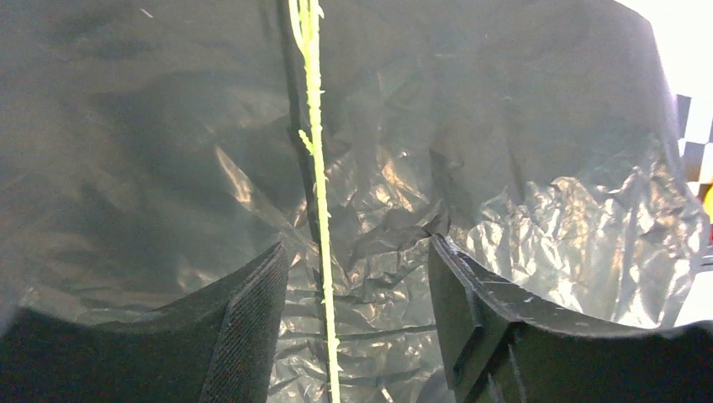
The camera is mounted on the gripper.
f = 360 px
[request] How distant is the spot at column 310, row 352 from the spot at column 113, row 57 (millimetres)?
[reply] roughly 191 millimetres
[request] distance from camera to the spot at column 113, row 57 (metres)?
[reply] It's roughly 0.161 metres from the lens.
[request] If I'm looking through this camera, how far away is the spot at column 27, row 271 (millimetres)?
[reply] Approximately 158 millimetres.
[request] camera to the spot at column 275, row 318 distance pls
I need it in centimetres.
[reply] Roughly 12.3 centimetres from the viewpoint.
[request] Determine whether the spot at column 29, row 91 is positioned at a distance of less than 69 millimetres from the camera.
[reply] nope
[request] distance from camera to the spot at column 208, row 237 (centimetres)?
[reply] Depth: 18.9 centimetres.
